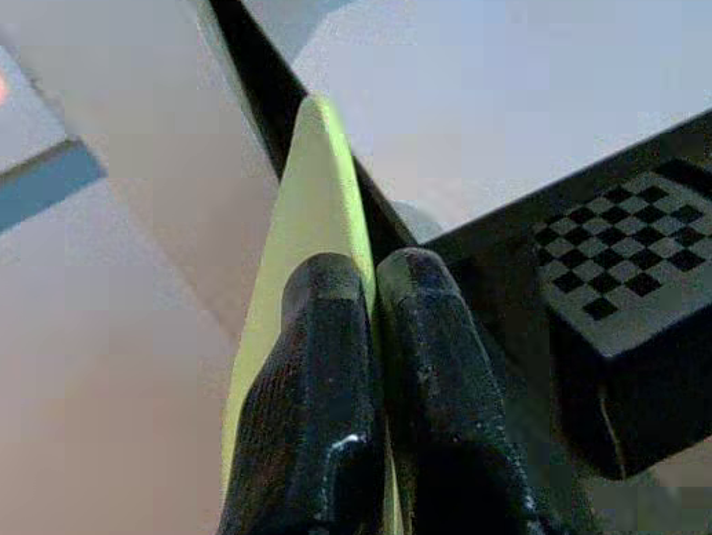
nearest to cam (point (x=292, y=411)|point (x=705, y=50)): point (x=292, y=411)
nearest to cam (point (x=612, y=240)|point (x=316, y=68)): point (x=316, y=68)
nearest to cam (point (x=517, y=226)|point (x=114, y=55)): point (x=517, y=226)
